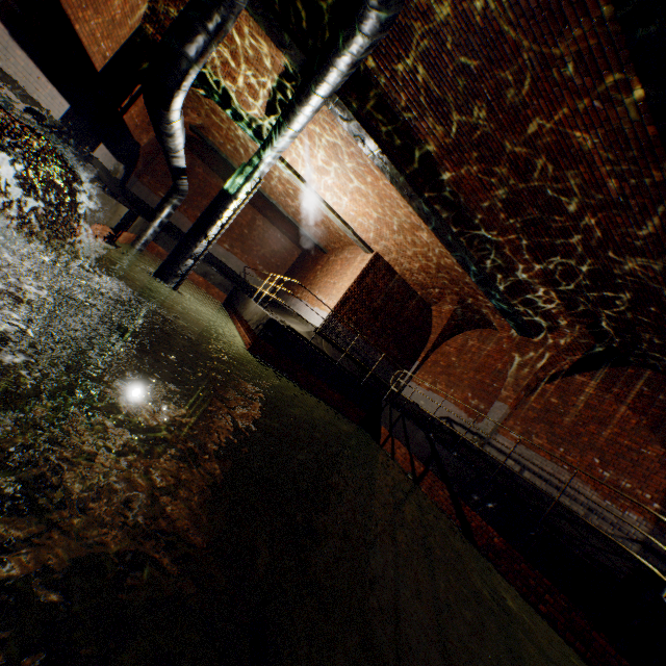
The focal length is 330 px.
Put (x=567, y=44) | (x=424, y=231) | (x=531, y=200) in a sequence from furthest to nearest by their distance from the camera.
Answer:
1. (x=424, y=231)
2. (x=531, y=200)
3. (x=567, y=44)

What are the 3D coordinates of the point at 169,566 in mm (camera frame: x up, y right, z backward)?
(-4799, -3366, -6840)

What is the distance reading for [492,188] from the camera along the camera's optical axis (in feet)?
21.7

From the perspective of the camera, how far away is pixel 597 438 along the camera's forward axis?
8.49 m

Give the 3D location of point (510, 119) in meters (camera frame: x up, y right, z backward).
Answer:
(3.33, 2.76, -5.18)

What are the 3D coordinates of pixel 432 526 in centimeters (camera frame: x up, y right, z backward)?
(-461, 237, -795)

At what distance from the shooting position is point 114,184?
14008mm

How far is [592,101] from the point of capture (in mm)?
4098

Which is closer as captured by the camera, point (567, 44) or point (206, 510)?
point (567, 44)

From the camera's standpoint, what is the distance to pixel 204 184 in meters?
19.1

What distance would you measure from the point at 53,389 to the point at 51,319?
2.93 m

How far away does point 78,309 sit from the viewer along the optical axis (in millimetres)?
12664

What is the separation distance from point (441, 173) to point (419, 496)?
7777 millimetres

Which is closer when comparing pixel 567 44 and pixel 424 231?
pixel 567 44

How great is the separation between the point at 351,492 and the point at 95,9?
1344cm

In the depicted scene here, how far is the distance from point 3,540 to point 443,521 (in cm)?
824

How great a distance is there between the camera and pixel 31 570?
16.9 feet

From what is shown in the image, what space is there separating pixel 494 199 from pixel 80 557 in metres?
10.3

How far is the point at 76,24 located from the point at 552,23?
8739 millimetres

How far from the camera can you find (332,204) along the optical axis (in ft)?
39.0

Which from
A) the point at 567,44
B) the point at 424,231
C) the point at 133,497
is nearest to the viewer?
the point at 567,44

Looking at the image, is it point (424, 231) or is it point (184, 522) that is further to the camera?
point (424, 231)

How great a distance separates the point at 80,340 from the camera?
38.7 feet
